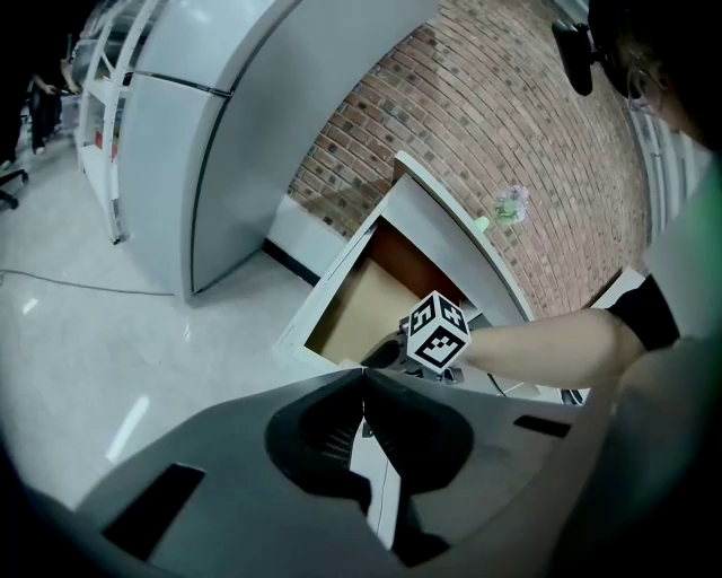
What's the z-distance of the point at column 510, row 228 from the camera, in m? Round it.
Roughly 0.72 meters.
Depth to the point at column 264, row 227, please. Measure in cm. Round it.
Roughly 79 centimeters.
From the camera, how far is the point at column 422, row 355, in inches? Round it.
Roughly 7 inches.
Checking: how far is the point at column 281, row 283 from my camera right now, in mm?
Roughly 878 millimeters.
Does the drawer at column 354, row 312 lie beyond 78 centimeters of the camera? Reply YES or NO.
NO.
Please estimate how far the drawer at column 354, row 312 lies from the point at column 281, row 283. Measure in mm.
Roughly 669 millimeters.
